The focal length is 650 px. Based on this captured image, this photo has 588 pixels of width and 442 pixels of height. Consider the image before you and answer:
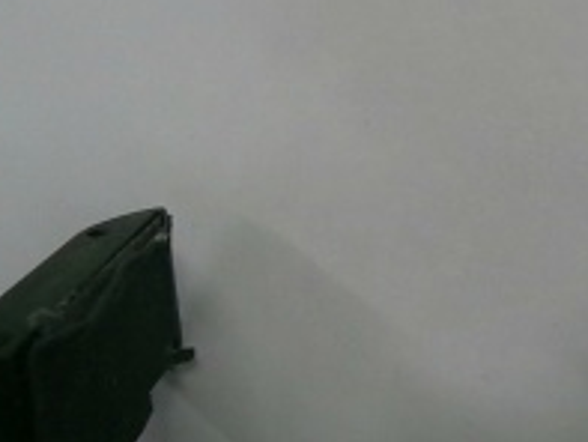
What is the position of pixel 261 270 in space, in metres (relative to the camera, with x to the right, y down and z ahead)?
(-0.005, 0.008, 0.111)

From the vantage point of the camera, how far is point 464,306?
10.5 centimetres

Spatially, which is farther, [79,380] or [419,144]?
[419,144]

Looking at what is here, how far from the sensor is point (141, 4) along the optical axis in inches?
5.06

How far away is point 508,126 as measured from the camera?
0.111 m

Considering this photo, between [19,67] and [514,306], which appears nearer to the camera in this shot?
[514,306]

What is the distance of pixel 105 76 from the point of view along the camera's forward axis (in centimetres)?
12.5

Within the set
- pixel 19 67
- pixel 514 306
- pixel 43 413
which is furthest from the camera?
pixel 19 67

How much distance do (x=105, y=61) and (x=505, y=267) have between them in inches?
3.23

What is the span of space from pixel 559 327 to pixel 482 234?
20 millimetres

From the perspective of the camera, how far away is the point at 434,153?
112 millimetres

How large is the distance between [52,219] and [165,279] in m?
0.039

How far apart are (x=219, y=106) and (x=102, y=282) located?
0.172 feet

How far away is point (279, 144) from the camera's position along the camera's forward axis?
11.7 centimetres

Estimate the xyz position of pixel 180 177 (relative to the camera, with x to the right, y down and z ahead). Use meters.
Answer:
(-0.019, -0.008, 0.118)

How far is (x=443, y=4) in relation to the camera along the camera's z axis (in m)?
0.119

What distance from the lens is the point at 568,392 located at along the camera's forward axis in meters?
0.099

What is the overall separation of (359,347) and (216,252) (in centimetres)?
2.9

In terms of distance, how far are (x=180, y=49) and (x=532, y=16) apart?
6.6cm

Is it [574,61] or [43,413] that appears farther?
[574,61]

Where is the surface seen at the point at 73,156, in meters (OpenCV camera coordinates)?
(-0.038, -0.012, 0.122)

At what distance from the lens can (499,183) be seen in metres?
0.109

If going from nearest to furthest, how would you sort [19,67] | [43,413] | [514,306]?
[43,413] < [514,306] < [19,67]
